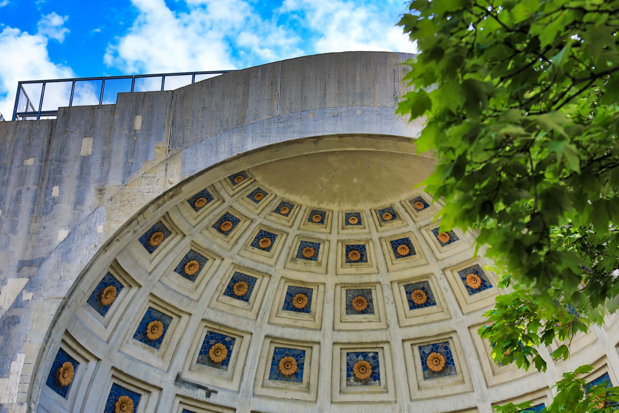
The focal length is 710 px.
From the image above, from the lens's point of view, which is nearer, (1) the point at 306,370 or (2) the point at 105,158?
(2) the point at 105,158

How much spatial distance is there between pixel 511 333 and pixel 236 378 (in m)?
8.57

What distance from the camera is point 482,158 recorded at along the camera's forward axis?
405cm

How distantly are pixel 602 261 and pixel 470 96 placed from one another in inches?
108

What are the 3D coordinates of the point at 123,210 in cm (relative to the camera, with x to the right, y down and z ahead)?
(-314, 7, 1194)

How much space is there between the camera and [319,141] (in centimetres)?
1260

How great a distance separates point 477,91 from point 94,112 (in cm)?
1041

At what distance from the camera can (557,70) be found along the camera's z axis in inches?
148

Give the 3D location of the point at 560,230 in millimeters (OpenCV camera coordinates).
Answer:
(2433, 229, 6812)

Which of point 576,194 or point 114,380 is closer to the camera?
point 576,194

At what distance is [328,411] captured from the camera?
14716mm

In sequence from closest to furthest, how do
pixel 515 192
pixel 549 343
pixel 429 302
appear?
pixel 515 192 < pixel 549 343 < pixel 429 302

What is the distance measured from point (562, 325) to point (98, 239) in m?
7.65

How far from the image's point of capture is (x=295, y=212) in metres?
14.5

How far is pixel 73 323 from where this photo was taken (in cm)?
1209

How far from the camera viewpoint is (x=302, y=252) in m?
15.0

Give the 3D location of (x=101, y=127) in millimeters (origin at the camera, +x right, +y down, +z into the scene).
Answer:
(-3748, -1416, 12739)

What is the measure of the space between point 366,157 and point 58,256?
5768 millimetres

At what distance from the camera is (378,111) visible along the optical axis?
12.5 metres

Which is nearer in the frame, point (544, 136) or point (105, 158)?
point (544, 136)

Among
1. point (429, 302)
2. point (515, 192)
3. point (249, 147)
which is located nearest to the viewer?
point (515, 192)

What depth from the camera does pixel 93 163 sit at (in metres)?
12.4

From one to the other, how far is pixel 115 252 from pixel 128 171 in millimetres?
1432
